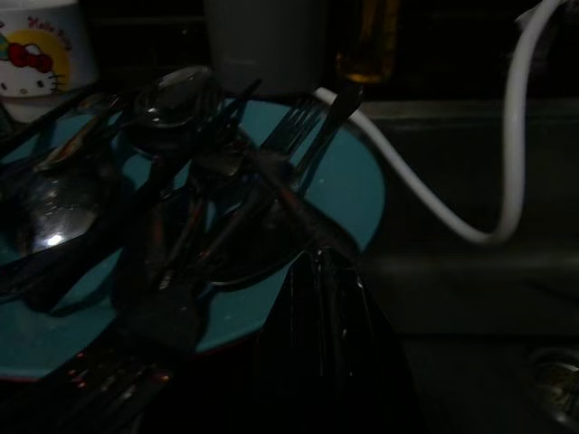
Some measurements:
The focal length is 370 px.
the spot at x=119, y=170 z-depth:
214 millimeters
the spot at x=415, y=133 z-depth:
371 millimeters
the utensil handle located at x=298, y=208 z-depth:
145 millimeters
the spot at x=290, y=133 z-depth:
233 millimeters
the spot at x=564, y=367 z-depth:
372 millimeters
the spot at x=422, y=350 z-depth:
383 millimeters
